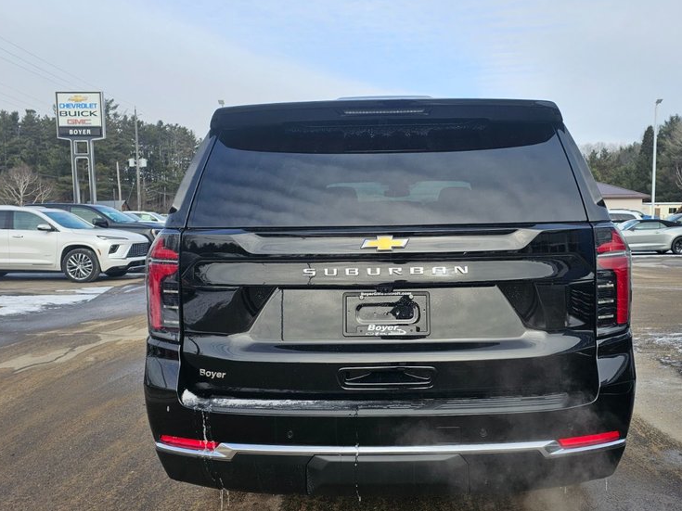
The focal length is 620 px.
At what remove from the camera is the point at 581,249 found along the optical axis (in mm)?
2301

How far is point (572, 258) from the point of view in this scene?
2293 millimetres

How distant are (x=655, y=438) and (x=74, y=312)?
28.4 feet

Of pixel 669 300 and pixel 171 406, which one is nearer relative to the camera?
pixel 171 406

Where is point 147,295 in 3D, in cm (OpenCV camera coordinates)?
(-79, 17, 259)

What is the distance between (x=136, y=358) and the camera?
6542 mm

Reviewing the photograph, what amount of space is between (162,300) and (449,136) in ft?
4.45

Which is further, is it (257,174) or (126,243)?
(126,243)

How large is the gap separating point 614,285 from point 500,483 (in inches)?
34.9

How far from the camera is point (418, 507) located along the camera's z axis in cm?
301

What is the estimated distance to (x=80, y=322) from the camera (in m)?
8.94

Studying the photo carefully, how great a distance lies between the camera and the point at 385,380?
2298 mm

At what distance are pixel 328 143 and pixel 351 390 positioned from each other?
105 centimetres

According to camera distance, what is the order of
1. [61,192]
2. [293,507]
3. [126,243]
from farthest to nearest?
[61,192] > [126,243] > [293,507]

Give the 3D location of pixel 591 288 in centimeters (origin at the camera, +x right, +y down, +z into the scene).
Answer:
(96, 13, 230)

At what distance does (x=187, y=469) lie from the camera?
247 centimetres

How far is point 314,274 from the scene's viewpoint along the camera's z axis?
232 cm

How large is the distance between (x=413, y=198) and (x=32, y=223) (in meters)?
13.3

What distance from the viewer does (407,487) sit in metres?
2.28

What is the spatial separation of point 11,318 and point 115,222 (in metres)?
9.50

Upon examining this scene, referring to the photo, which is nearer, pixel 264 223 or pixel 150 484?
pixel 264 223

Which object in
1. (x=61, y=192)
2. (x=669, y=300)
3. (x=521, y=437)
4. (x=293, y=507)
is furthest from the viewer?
(x=61, y=192)

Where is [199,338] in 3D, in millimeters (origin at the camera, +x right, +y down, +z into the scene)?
(-543, 326, 2434)
